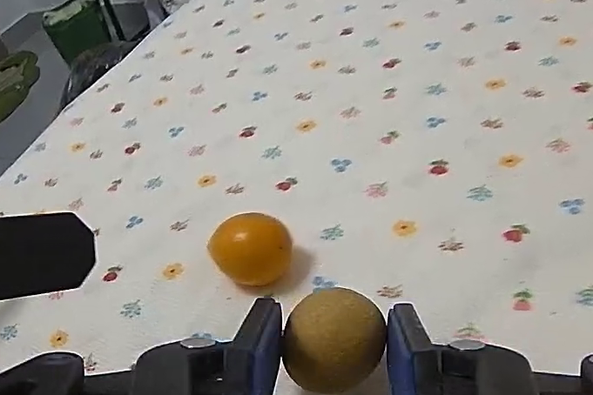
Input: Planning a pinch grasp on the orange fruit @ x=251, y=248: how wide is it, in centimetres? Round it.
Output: Something like 3 cm.
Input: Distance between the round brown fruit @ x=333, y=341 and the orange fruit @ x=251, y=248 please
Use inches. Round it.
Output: About 3 in, straight-line.
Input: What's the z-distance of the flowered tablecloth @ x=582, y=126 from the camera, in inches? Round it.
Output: I'd say 9 in.
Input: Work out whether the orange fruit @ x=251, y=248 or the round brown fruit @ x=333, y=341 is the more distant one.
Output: The orange fruit sits farther back.
